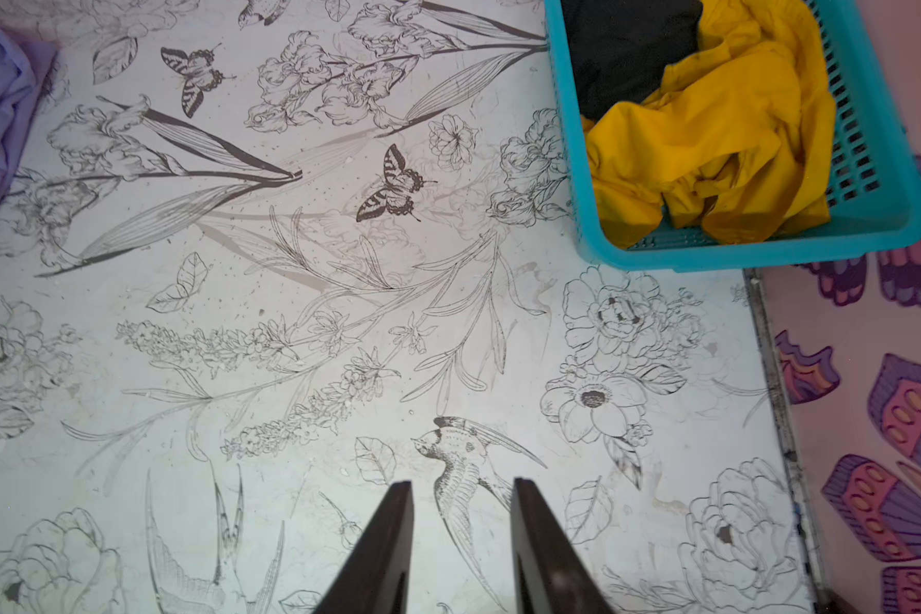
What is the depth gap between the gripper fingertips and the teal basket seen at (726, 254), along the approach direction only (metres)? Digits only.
0.176
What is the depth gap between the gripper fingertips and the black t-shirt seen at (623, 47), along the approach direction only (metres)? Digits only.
0.305
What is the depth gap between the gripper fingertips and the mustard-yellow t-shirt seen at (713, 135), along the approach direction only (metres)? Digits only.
0.225
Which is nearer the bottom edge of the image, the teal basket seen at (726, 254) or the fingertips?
the fingertips
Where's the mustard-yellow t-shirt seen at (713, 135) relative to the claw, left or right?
right
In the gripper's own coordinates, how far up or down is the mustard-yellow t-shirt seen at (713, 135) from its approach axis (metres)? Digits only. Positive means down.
-0.077
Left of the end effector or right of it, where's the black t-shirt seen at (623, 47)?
right
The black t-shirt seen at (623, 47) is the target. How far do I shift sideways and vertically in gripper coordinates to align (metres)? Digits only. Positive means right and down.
0.139, -0.139
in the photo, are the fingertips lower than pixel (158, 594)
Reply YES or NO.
NO
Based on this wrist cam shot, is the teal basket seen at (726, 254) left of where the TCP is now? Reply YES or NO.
NO
